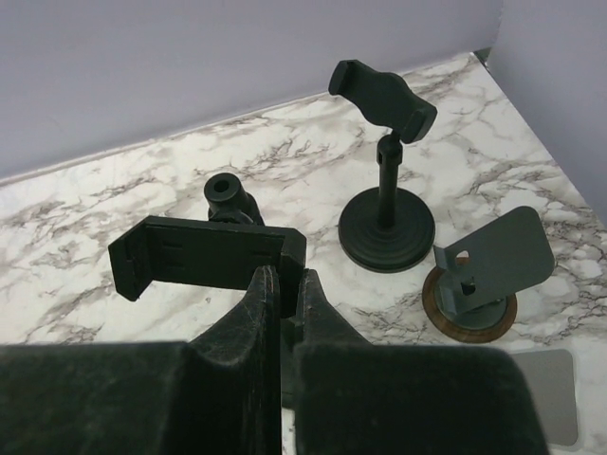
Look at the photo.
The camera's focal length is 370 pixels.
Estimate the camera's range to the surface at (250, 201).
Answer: The surface at (250, 201) sits about 19.1 cm away.
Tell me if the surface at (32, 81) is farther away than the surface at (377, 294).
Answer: yes
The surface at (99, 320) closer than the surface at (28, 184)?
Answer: yes
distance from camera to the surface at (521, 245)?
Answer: That's 29.3 cm.
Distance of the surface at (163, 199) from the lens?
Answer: Close to 52.7 cm.
